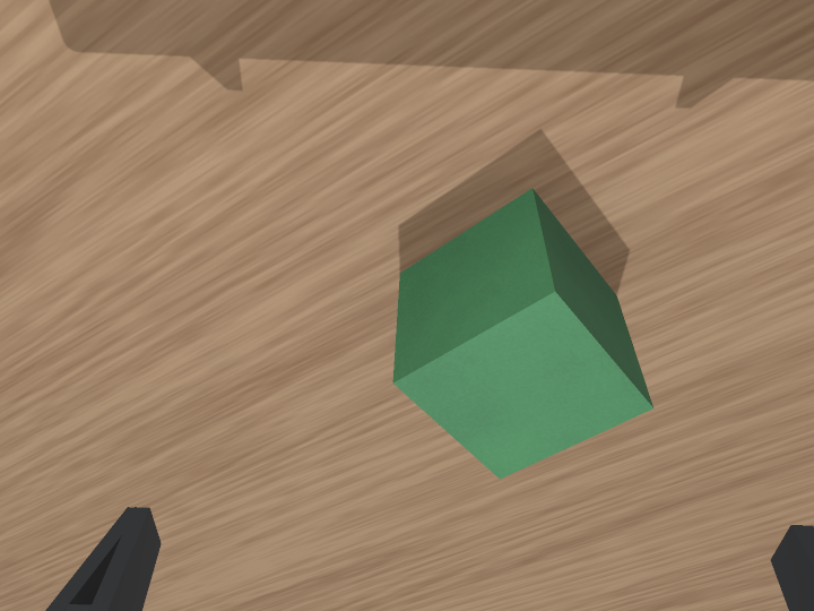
Q: Is the gripper's aim off the cube at <516, 341> by no more than 3cm? Return JSON.
A: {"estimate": true}
Q: depth from camera for the cube at <516, 341>
Report lengths in cm. Return JSON.
A: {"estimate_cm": 14.5}
Q: At what distance from the camera does the surface at <481, 96> appear (cm)? Return JSON.
A: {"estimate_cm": 15.5}
Q: Looking at the fingertips, which is closer: the surface at <687, 263> or the surface at <349, 476>? Return JSON.
A: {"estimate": "surface at <687, 263>"}
Q: By how much, and which way, is the surface at <481, 96> off to the side of the gripper (cm)? Return JSON. Use signs: + is right.
A: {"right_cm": 0.6}
